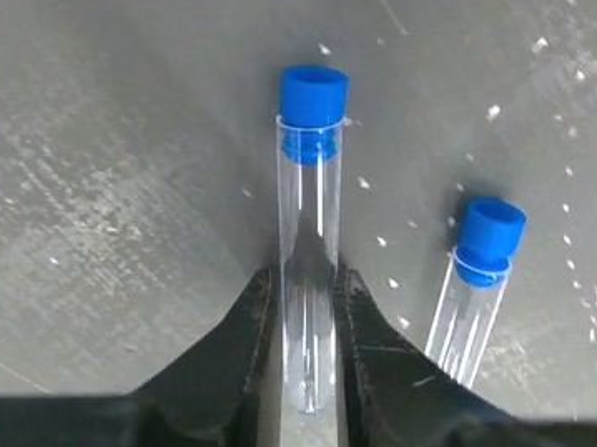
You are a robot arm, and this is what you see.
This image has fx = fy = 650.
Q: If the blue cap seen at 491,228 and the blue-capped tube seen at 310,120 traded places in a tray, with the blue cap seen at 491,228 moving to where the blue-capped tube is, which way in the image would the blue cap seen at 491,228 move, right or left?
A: left
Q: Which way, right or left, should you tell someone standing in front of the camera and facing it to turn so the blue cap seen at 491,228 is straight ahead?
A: left
